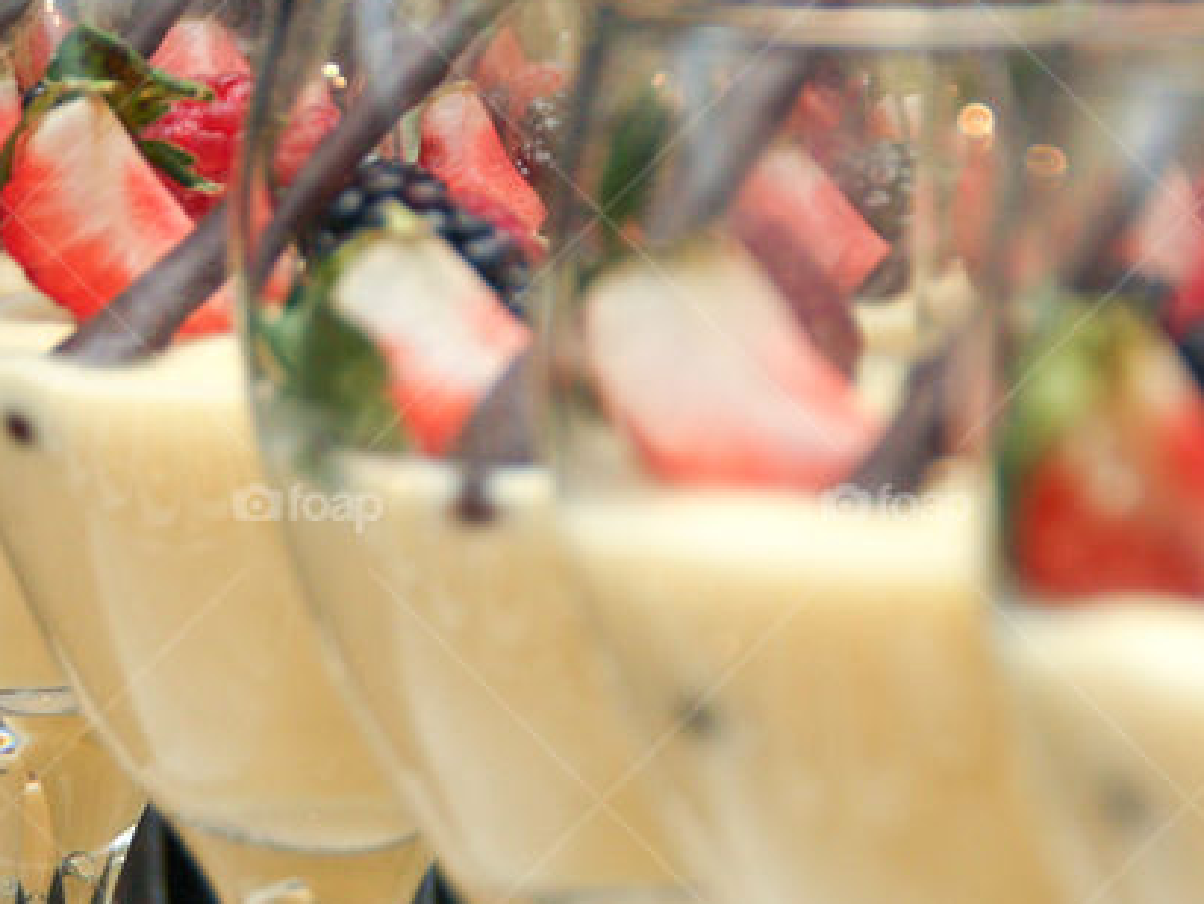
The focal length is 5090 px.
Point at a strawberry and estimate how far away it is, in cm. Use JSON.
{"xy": [719, 375], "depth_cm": 49.0}
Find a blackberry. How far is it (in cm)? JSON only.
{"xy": [437, 213], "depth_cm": 55.2}
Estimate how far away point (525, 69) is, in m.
0.550
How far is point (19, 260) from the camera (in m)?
0.615
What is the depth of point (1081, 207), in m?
0.451
